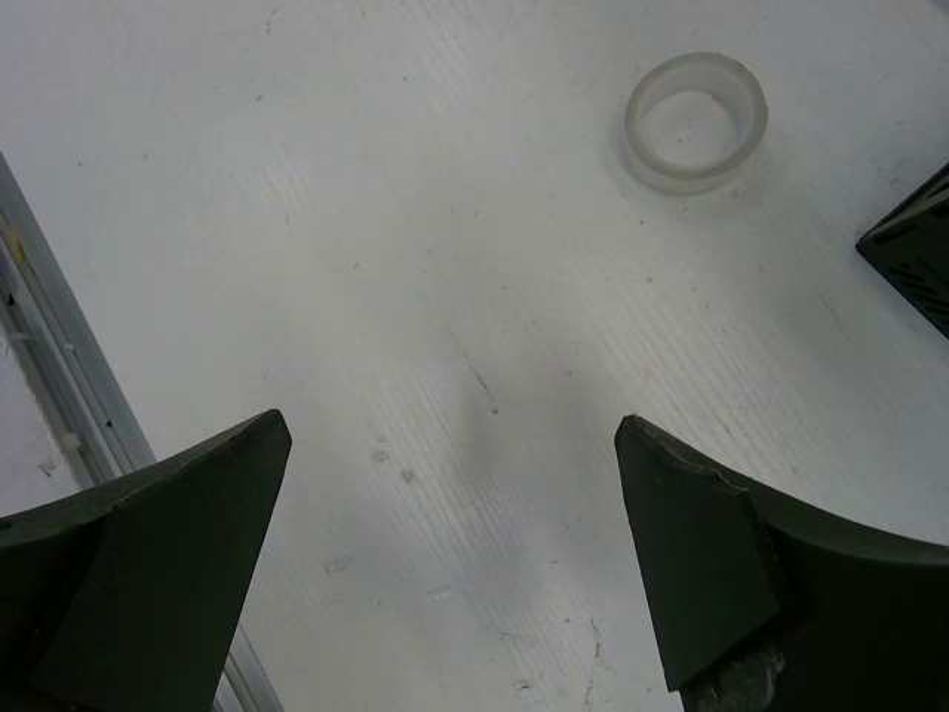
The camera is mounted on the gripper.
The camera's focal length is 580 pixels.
In this picture, how far from the camera is the translucent white tape roll?
[A] 13 centimetres
[B] 23 centimetres
Answer:
[B]
More than 4 centimetres wide: is that true of the translucent white tape roll?
[A] Yes
[B] No
Answer:
[A]
